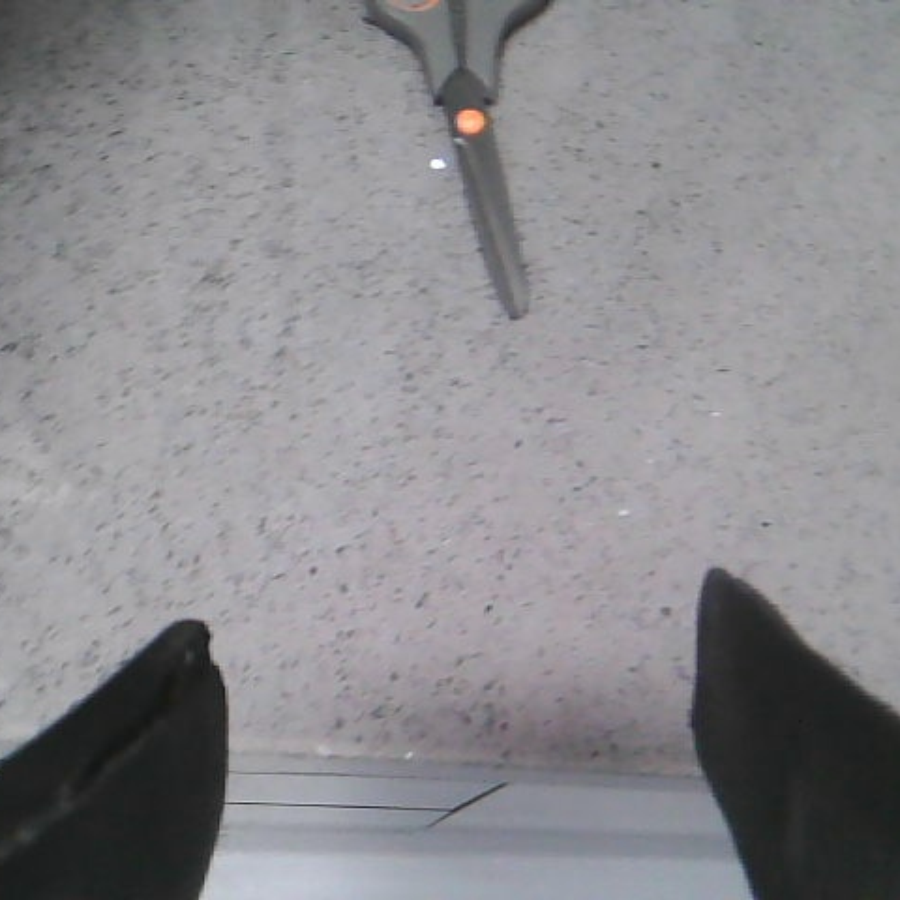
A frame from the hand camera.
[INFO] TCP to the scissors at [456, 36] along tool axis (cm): 28.8
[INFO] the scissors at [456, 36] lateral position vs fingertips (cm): left: 0.2
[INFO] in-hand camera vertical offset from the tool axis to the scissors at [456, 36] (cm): up: 8.7
